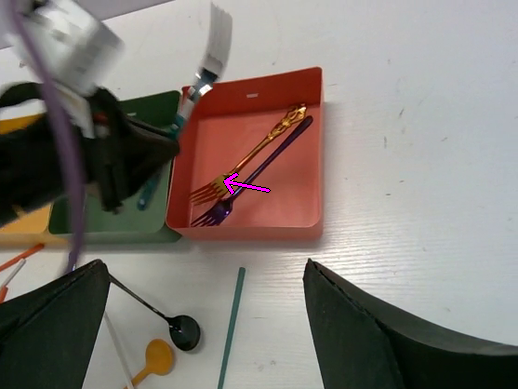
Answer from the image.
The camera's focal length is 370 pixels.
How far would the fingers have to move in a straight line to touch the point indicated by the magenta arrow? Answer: 0.355 m.
